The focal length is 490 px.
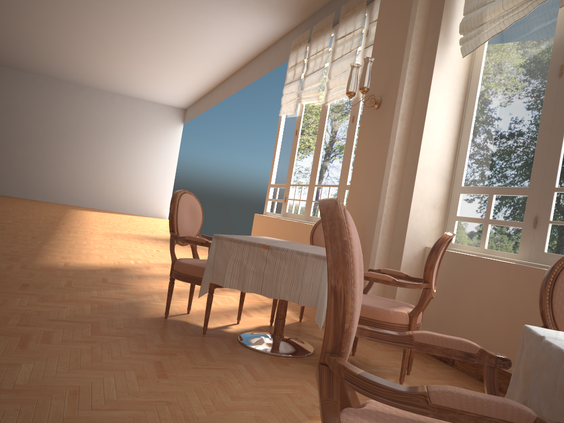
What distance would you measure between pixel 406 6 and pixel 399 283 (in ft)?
8.21

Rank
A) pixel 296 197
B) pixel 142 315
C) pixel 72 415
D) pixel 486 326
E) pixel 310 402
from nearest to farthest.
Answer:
pixel 72 415 → pixel 310 402 → pixel 486 326 → pixel 142 315 → pixel 296 197

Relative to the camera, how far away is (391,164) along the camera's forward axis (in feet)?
13.0

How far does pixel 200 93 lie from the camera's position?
14.5m

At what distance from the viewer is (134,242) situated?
8195 mm

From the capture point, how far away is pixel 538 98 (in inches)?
130

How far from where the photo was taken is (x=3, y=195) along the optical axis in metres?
15.4

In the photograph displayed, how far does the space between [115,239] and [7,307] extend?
16.5 feet

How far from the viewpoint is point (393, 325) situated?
2.77 meters

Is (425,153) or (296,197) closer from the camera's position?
(425,153)

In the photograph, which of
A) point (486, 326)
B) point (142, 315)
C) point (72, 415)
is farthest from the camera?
point (142, 315)

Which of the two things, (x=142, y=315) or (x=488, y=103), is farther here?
(x=488, y=103)

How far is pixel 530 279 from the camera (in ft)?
9.73

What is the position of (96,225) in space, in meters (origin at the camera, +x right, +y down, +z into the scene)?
(-3.87, 0.17, 10.16)

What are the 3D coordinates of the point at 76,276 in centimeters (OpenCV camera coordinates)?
(-189, 54, 448)

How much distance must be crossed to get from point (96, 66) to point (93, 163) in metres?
4.13

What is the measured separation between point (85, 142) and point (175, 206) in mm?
14376

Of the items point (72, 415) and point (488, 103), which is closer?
point (72, 415)

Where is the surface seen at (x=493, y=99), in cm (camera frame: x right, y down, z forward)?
(159, -88, 368)

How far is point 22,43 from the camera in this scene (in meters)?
12.2

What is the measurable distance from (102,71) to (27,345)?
12.8m

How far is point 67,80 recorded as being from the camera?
1587cm

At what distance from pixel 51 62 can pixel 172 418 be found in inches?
557
